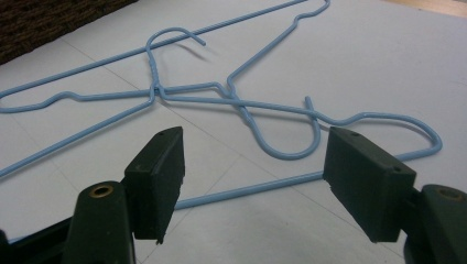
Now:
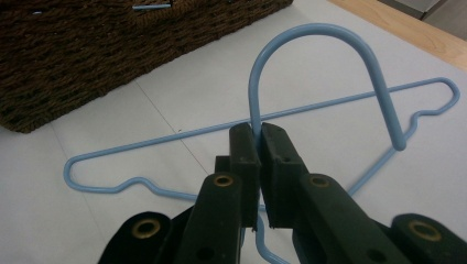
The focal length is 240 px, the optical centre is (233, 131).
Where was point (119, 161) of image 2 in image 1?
[46, 88]
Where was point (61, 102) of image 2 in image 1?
out of view
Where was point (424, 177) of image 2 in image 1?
[304, 51]
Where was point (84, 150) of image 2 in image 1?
[12, 87]
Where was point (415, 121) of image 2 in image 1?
[296, 21]
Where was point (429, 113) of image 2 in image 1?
[306, 15]
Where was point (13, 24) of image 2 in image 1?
out of view
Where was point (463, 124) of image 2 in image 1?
[333, 18]
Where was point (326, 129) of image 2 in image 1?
[226, 38]
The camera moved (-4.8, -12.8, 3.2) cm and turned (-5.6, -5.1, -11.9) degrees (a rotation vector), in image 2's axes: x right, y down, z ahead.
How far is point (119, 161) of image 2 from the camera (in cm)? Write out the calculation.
Same point in image 1: (46, 88)
Lens distortion: small
With the camera's turn undone = (46, 88) rotated by (5.6, 5.1, 11.9) degrees = (88, 32)
Disparity in y = 32 − 161 = -129 px
Pixels from centre = 32 − 131 = -99 px
Depth = (focal length × move down − pixels from centre × move ahead) / disparity = (240 × (-12.8) − (-99) × 3.2) / (-129) = (-3072 − (-316.8)) / (-129) = -2755.2 / (-129) = 21.4 cm
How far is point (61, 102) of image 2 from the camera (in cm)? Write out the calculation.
Same point in image 1: out of view, so can't triangulate
Estimated depth ≈ 22.8 cm
